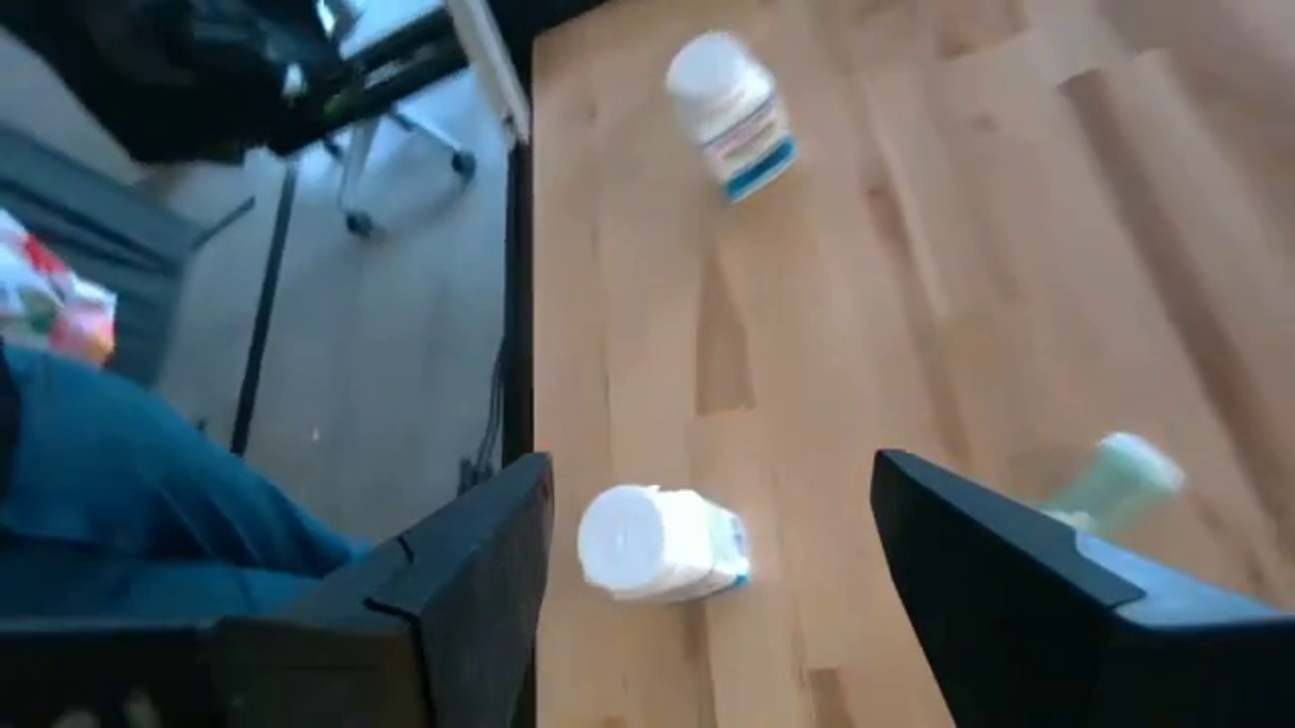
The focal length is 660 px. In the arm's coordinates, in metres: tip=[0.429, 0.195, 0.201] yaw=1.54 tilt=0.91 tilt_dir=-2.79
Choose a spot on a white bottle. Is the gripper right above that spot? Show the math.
White bottle: at (721, 87)
Where the gripper would land: (894, 601)
Offset right in the image ≈ -0.034 m
Offset up in the image ≈ 0.228 m
Image right, in the arm's axes = (cos(yaw), sin(yaw)) = (cos(1.54), sin(1.54)) = (0.031, 1.000)
Image up, in the arm's axes = (-sin(yaw), cos(yaw)) = (-1.000, 0.031)
Move = offset right * image right + offset up * image up = -0.034 * (0.031, 1.000) + 0.228 * (-1.000, 0.031) = (-0.229, -0.027) m
New position = tip + move = (0.429, 0.195) + (-0.229, -0.027) = (0.200, 0.168) m
Distance to move = sqrt((-0.229)^2 + (-0.027)^2) = 0.231 m
Lined up (within 0.02 m)? 0.231 >= 0.02, so no
